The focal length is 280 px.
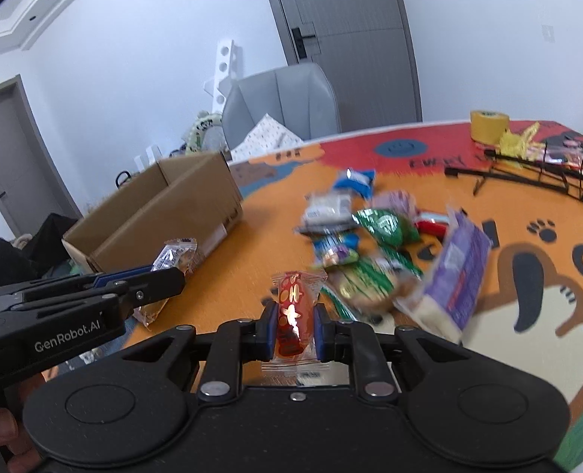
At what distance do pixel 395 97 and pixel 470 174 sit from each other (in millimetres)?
1776

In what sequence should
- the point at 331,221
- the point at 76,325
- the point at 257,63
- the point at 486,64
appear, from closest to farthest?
1. the point at 76,325
2. the point at 331,221
3. the point at 486,64
4. the point at 257,63

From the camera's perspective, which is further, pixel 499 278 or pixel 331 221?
pixel 331 221

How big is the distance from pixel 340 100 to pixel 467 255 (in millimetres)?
1920

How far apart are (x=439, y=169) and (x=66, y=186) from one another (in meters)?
3.341

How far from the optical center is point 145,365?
0.061 m

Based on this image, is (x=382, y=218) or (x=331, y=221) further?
(x=331, y=221)

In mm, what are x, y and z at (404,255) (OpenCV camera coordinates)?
(110, 19, 256)

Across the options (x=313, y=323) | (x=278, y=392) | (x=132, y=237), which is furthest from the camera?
(x=132, y=237)

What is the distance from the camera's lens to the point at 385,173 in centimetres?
39.5

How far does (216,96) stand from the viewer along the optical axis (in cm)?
172.1

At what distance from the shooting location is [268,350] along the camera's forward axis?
94mm

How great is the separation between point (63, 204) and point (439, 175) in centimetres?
318.6

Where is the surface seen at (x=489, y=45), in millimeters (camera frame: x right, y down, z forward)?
(766, -757, 692)

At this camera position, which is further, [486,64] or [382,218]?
[486,64]

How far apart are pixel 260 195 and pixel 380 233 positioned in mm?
243

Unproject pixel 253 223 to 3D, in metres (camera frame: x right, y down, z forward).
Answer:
(-0.052, -0.018, 0.380)

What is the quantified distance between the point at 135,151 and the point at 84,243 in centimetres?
221.3

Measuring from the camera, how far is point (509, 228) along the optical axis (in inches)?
9.44

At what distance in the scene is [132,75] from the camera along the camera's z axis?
1.690 metres

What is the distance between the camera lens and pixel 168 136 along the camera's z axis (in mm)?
2020

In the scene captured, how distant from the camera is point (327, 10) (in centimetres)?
141.1

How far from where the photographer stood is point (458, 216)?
0.221 m
